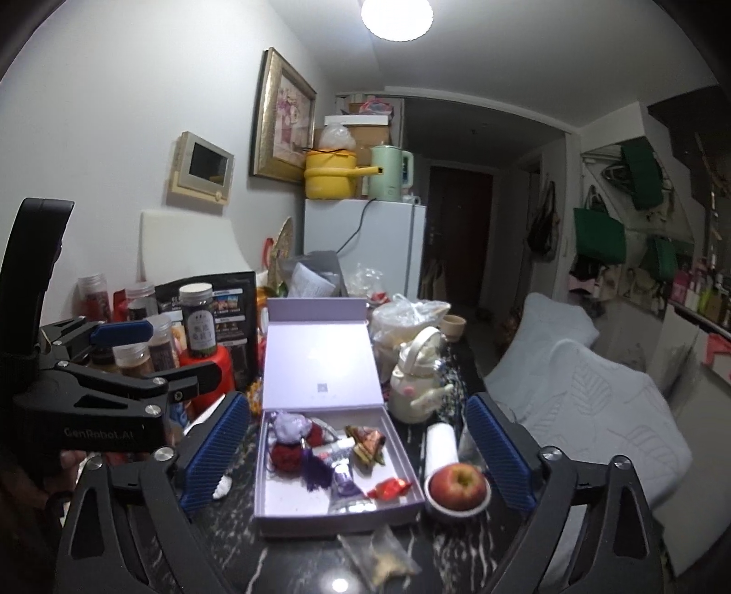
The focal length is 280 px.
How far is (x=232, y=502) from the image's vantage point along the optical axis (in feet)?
0.993

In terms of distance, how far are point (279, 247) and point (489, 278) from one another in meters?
3.551

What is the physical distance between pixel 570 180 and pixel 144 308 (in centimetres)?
226.4

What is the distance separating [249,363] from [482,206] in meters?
3.824

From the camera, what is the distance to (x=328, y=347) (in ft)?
1.915

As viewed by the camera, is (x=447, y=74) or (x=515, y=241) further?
(x=515, y=241)

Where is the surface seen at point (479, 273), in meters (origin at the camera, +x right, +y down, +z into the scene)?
(1.616, -0.346, 3.813)

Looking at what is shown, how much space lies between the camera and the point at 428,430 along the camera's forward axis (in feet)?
1.594

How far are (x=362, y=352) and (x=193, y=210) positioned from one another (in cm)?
55.1

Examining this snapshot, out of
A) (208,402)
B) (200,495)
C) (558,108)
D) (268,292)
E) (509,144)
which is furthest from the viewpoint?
(509,144)

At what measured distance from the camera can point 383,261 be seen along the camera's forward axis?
3.874 feet

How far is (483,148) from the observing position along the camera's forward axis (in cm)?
259.4

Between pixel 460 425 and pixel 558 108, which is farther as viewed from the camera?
pixel 558 108

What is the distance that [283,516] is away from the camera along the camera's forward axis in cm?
25.4

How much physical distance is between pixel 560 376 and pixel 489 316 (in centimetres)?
319.1

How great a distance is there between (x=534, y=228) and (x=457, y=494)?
2292mm

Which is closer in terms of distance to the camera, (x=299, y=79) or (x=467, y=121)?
(x=299, y=79)

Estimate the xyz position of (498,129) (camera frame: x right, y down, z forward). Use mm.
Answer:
(1139, -1438, 1924)

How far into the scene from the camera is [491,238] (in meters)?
3.659

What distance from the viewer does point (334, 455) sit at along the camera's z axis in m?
0.376

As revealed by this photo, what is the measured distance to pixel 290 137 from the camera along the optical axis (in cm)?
98.9

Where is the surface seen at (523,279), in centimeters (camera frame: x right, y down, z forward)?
(172.4, -21.4, 275.3)

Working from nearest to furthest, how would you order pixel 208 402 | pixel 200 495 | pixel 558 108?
pixel 200 495 → pixel 208 402 → pixel 558 108
